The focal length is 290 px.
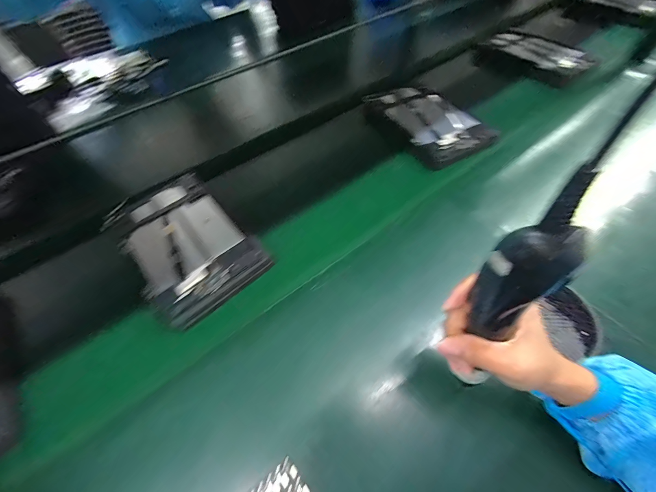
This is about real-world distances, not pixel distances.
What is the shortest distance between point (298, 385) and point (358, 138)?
0.585 metres

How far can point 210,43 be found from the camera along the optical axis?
42.12 inches

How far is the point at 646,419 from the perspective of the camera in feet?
0.749

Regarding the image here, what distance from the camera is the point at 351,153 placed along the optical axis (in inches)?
30.85

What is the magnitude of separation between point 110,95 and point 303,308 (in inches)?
29.02

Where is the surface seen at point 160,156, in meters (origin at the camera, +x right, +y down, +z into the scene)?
(-0.664, -0.353, 1.153)

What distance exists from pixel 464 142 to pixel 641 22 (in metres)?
0.792

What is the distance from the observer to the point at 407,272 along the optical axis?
49.0 cm

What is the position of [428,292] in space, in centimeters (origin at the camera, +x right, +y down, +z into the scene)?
(16.8, 7.8, 48.2)

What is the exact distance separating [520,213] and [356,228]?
0.852 feet

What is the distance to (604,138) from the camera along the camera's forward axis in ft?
1.885

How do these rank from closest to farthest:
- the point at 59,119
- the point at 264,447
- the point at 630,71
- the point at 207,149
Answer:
the point at 264,447, the point at 630,71, the point at 59,119, the point at 207,149

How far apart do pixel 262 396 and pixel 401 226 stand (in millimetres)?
346

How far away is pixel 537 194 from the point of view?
0.478 m

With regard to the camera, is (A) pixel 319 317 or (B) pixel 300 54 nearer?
(A) pixel 319 317

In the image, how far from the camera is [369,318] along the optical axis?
0.509 m

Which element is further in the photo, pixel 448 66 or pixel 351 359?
pixel 448 66

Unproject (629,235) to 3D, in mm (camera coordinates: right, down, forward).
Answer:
(442, -15, 425)

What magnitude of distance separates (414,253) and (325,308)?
0.181 meters

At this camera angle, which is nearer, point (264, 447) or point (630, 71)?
point (264, 447)

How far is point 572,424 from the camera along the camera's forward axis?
10.55 inches

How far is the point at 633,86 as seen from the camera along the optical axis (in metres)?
0.642

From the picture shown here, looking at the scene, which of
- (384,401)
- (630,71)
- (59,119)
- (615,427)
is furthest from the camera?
(59,119)
